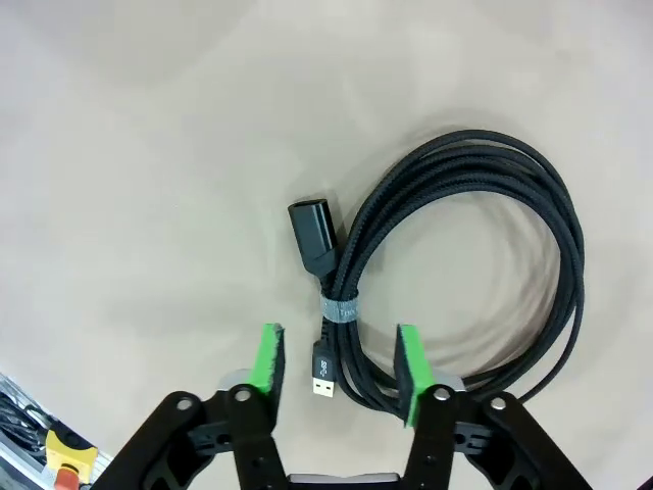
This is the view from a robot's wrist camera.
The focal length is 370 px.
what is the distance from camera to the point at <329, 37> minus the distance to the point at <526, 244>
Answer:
-4.0 cm
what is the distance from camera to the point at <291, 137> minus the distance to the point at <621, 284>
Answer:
-3.7 cm
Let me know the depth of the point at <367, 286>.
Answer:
18.0 cm
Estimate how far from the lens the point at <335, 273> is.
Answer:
16.3 cm
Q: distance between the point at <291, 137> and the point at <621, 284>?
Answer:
22.4 cm
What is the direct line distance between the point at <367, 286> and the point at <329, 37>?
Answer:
11.6 cm
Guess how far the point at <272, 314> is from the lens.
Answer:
18.5 cm
